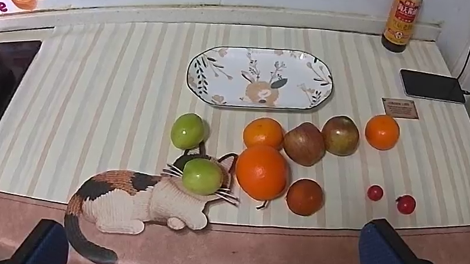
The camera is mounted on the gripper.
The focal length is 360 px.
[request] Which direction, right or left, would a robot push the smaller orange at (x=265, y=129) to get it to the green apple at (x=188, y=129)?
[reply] Left.
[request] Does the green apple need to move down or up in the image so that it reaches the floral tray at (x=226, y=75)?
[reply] Up.
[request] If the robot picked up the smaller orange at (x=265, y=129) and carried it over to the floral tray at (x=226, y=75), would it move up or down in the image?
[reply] Up.
